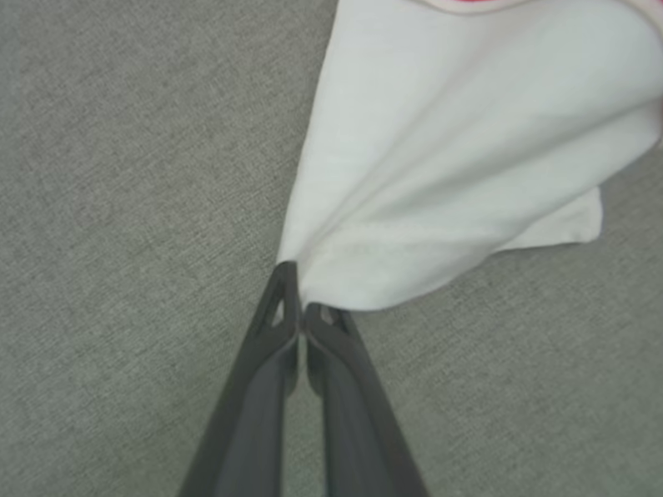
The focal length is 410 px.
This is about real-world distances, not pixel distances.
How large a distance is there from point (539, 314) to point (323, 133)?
0.09 m

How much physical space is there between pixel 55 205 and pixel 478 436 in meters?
0.16

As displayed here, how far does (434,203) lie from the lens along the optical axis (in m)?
0.12

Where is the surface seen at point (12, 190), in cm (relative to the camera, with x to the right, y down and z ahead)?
(-11.6, -2.1, 13.3)

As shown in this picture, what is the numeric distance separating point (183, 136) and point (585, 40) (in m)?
0.13

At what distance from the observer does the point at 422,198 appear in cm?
12.1

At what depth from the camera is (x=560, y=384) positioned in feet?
0.45

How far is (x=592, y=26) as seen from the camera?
0.12 meters

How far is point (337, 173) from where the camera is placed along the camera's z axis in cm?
13.3

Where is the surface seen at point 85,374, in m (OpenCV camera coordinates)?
(-0.083, 0.043, 0.127)

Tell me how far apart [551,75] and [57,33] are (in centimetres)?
17.2

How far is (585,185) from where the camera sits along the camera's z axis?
13.2cm

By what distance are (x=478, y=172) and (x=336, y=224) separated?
44 mm

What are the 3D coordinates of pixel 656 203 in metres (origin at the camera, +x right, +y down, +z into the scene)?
(0.107, -0.015, 0.143)

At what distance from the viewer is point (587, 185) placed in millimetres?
133

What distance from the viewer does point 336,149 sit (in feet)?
0.44

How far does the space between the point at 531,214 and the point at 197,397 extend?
11.9 centimetres

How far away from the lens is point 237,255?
5.24 inches
